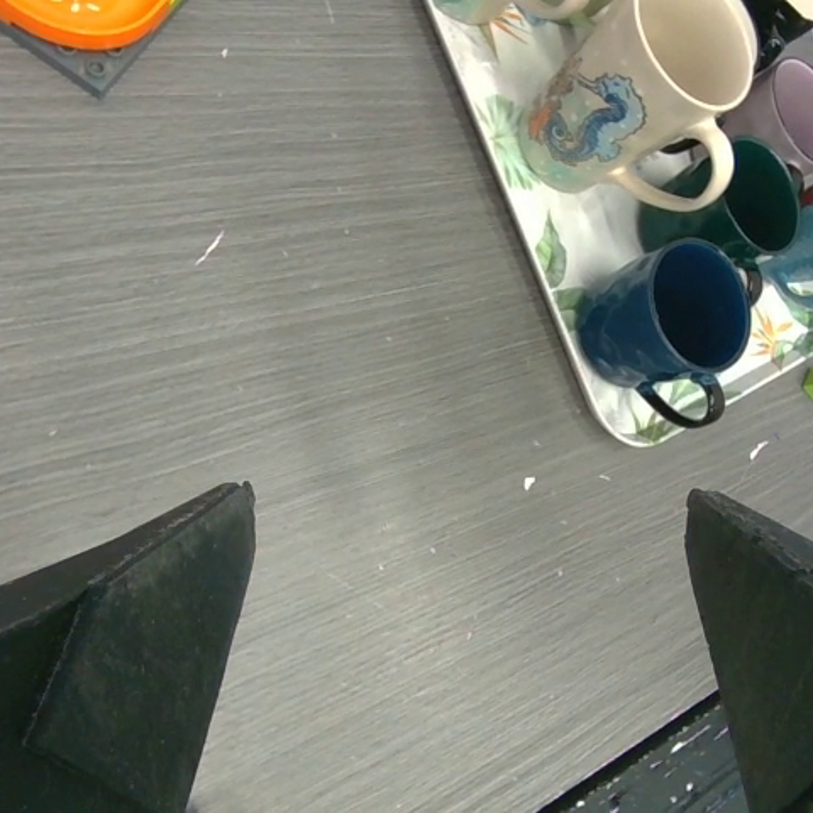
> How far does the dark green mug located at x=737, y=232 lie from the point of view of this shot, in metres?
Around 0.493 metres.
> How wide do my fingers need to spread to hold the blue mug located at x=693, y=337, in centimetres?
Approximately 9.6 centimetres.
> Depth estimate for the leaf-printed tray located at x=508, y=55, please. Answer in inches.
I'd say 20.7 inches.
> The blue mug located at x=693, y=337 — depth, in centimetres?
I'd estimate 50.6 centimetres.
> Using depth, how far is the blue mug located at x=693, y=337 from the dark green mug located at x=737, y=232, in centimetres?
The distance is about 7.6 centimetres.
